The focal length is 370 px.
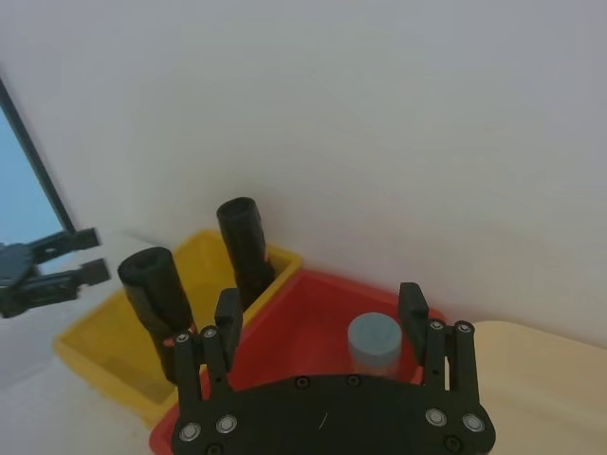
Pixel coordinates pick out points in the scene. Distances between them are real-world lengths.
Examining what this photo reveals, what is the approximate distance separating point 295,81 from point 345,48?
0.062m

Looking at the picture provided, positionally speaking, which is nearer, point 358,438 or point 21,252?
point 358,438

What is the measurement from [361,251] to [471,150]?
16.8cm

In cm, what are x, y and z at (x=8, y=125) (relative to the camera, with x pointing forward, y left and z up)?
(72.6, 58.5, 20.1)

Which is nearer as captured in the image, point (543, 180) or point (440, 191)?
point (543, 180)

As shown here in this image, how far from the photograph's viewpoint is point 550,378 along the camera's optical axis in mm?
346

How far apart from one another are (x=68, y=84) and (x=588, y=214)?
2.226ft

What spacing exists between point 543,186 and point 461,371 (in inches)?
8.84

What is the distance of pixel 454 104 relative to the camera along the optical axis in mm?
295

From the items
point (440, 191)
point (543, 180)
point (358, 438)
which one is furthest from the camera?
point (440, 191)

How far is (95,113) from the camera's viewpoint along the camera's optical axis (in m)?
0.566

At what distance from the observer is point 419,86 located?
302mm

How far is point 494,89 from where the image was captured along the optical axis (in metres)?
0.275

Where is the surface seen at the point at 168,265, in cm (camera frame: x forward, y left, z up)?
(35.0, 12.9, -3.6)

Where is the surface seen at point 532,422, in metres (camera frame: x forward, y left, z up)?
(0.344, -0.212, -0.182)

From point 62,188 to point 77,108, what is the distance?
0.261m

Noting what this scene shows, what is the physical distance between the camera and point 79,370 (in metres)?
0.358

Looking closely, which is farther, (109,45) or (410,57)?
(109,45)

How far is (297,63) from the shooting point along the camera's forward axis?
0.348m

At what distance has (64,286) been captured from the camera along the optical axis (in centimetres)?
28.6

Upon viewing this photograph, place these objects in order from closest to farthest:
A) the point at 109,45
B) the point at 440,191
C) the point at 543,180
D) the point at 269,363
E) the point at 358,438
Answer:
the point at 358,438 < the point at 543,180 < the point at 440,191 < the point at 269,363 < the point at 109,45

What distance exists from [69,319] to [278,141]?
378 millimetres

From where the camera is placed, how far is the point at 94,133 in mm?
598
